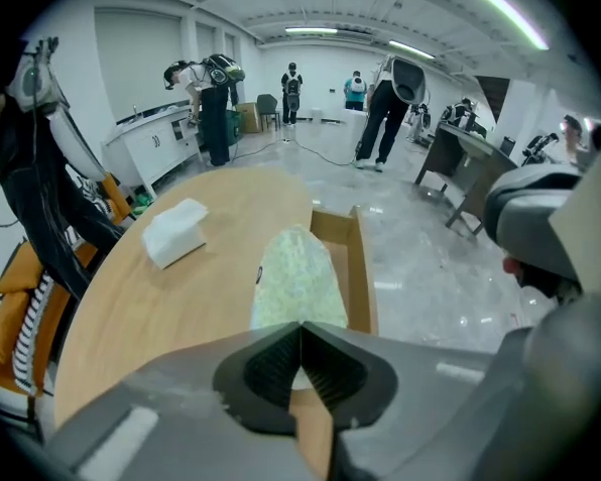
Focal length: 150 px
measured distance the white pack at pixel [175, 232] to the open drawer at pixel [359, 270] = 14 in
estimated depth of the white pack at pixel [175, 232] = 8 in
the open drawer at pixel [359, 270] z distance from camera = 12 in
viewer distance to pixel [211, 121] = 47 in
